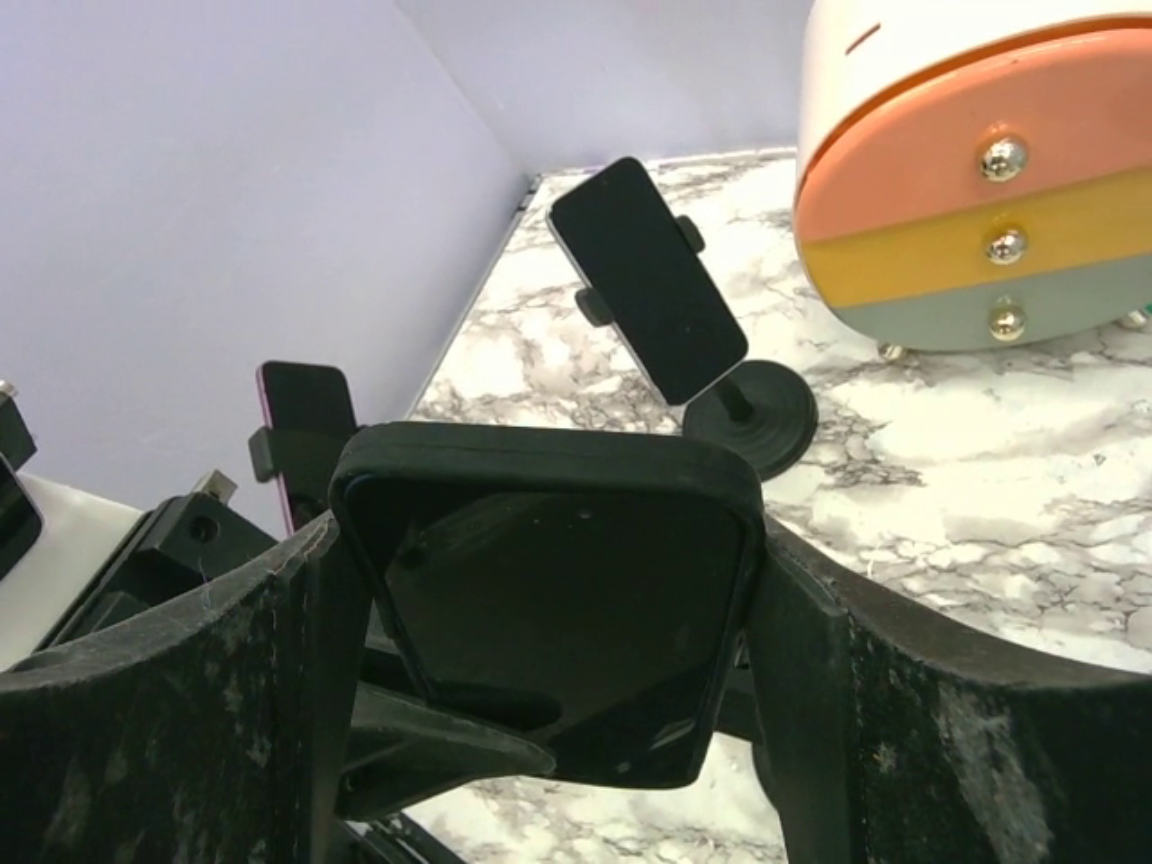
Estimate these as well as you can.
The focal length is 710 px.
Query: Report the longest visible dimension of the phone at pixel (614, 225). No need to be exact.
Result: approx. 14 cm
Query: Judging from the image, how far is the phone at pixel (614, 225) from the marble at pixel (978, 481)? No need to be exact.
Result: approx. 30 cm
